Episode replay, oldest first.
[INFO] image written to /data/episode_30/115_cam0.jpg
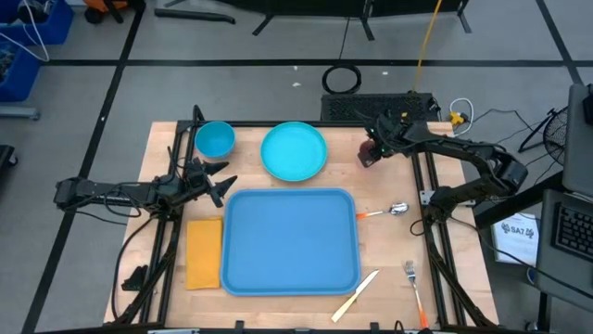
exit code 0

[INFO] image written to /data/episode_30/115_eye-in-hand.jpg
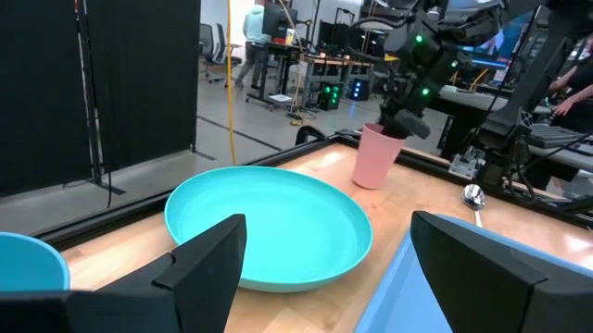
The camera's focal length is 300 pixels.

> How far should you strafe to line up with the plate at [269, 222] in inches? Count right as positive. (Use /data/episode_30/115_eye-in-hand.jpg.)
-2.0
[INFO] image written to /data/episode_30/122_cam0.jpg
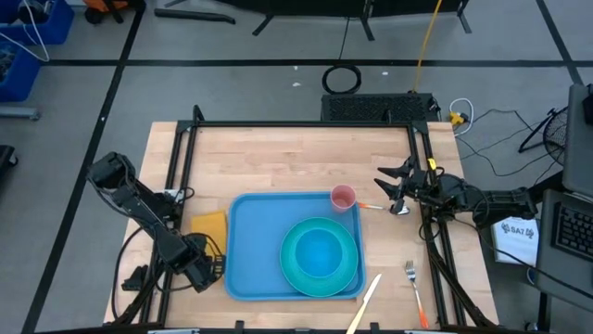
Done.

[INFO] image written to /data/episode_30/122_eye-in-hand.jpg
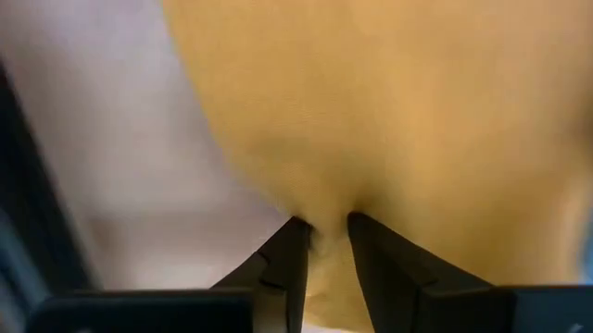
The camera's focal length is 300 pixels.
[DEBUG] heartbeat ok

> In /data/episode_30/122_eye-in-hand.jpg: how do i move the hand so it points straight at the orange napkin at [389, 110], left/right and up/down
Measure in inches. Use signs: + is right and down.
(+0.7, -1.6)
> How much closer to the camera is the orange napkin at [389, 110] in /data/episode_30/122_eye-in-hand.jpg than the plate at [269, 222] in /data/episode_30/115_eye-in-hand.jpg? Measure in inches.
12.3
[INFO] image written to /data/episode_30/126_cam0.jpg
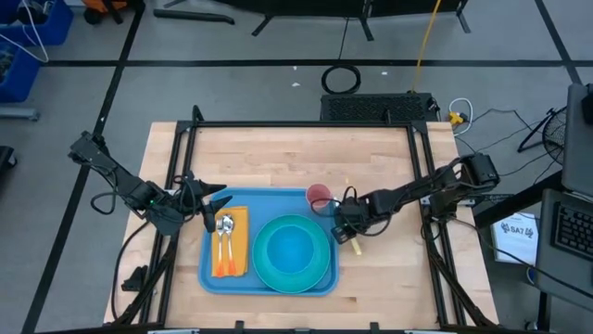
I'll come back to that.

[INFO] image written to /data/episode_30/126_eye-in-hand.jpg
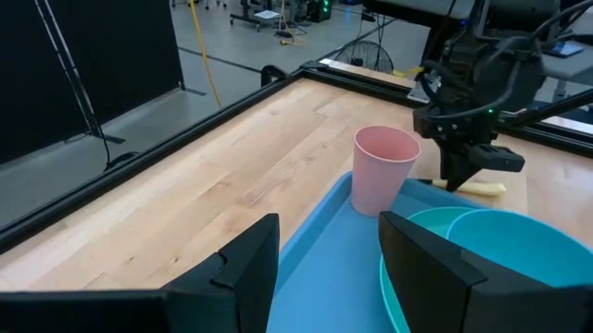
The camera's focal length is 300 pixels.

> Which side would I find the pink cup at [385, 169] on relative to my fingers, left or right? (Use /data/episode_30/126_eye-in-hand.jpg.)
right
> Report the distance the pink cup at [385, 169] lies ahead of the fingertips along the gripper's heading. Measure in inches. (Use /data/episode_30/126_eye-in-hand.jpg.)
9.7
